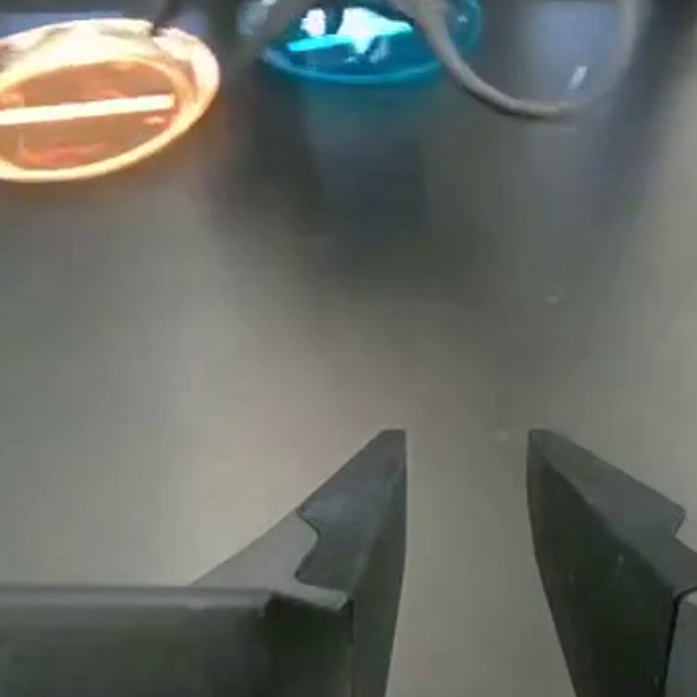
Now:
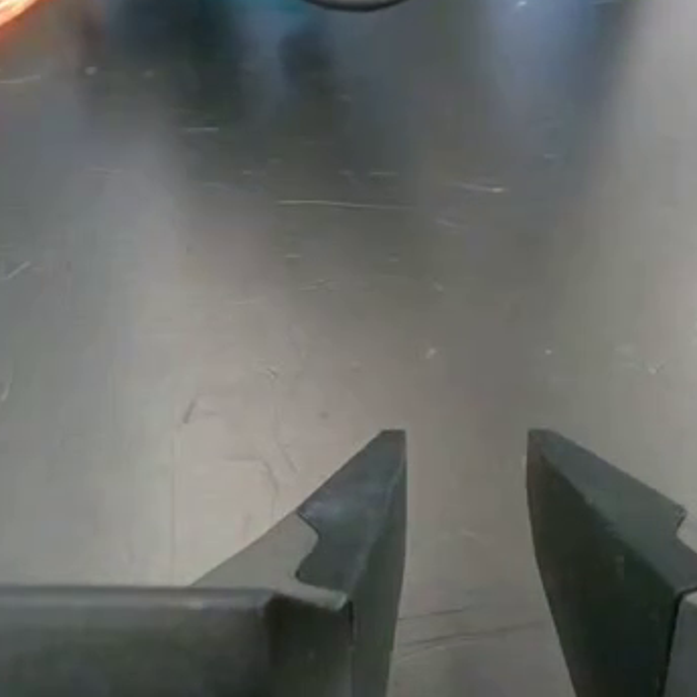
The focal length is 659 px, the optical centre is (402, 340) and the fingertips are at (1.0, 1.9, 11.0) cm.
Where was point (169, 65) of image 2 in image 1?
[291, 186]
